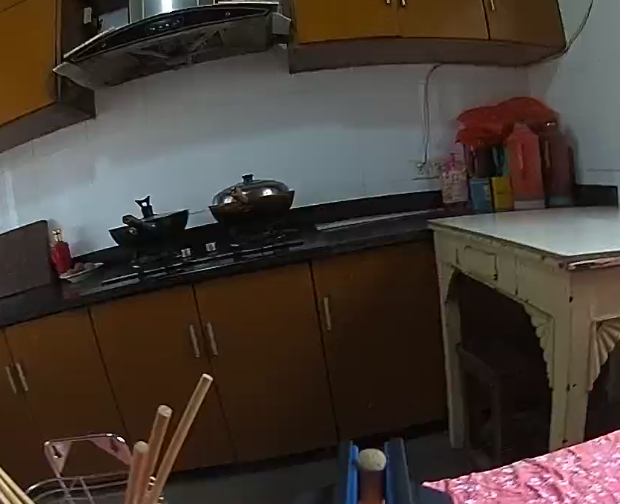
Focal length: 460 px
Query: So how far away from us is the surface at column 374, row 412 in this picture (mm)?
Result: Approximately 1489 millimetres.
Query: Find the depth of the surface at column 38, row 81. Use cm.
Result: Approximately 143.8 centimetres.
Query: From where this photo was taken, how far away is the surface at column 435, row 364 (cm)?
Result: Approximately 148.2 centimetres.
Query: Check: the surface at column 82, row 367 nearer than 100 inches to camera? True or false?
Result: True.
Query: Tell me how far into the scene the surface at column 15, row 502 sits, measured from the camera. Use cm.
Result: Approximately 27.2 centimetres.
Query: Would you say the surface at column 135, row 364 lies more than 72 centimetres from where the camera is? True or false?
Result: True.
